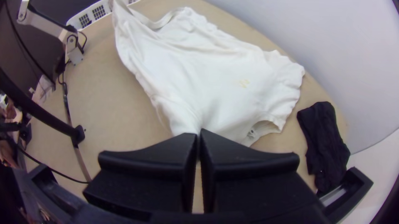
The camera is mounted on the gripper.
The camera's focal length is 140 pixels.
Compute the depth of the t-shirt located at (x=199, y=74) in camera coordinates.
34.5 cm

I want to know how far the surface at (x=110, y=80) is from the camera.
36.4 cm

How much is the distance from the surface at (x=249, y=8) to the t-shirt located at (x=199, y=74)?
45.3 cm

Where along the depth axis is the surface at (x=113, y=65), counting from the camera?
39.4 cm

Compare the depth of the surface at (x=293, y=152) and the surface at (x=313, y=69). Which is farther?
the surface at (x=313, y=69)

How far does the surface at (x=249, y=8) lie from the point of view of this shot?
53.2 cm

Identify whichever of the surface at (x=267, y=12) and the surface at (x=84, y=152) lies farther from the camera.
the surface at (x=267, y=12)

